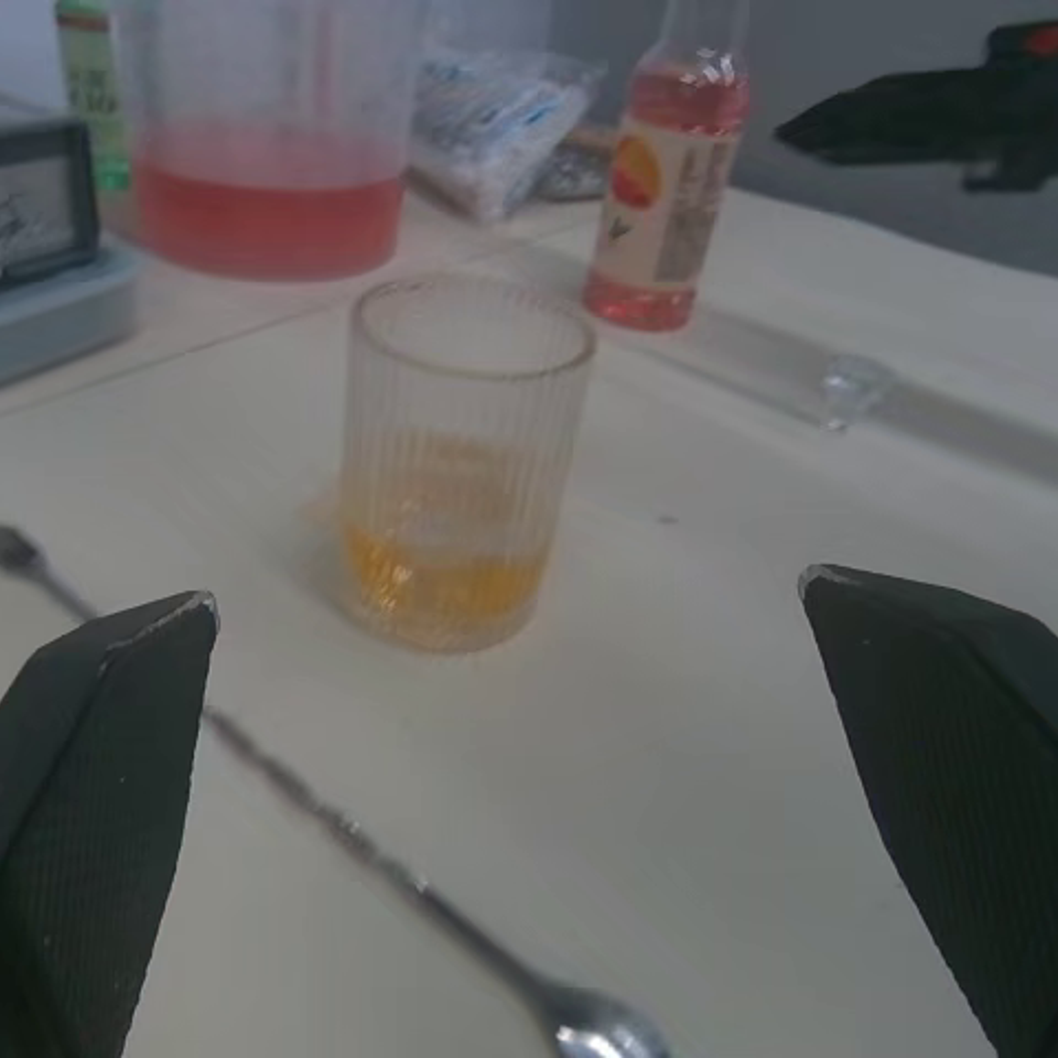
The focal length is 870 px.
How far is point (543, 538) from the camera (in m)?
0.264
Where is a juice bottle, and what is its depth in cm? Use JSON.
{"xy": [688, 93], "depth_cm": 41.9}
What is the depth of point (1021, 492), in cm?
37.1
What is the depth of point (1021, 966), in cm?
6.5
